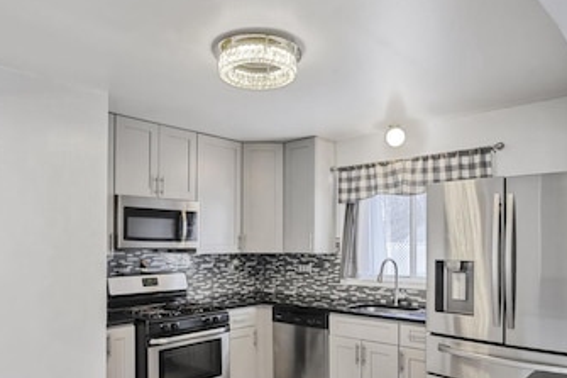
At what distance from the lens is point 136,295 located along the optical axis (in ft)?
11.9

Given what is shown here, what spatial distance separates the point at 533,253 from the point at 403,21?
1.52m

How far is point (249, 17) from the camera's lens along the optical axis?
204cm

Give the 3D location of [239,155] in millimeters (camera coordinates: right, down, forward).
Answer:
(-419, -294, 4439)

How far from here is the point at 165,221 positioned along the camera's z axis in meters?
3.66

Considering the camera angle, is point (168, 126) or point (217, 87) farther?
point (168, 126)

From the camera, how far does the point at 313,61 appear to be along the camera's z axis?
2.53 metres

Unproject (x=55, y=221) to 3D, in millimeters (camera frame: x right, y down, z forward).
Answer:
(-1346, 199, 2723)

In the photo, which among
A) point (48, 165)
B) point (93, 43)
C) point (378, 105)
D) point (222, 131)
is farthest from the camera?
point (222, 131)

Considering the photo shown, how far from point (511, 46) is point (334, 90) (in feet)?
3.31

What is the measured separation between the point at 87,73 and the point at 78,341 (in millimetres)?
1573

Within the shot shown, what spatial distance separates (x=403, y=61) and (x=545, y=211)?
115 centimetres

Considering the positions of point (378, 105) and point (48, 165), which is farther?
point (378, 105)

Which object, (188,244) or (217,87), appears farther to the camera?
(188,244)

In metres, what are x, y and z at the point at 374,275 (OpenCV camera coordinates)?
(0.82, 0.79, 4.19)

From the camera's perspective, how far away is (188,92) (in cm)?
301

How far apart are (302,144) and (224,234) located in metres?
1.07

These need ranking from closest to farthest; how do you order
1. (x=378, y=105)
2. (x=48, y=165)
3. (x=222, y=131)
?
(x=48, y=165), (x=378, y=105), (x=222, y=131)

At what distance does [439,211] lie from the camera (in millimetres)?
3115

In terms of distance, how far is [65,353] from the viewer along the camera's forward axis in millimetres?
2666

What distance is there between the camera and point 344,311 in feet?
11.9

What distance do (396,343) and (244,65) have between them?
87.9 inches

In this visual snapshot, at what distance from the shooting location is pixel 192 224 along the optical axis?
385 centimetres
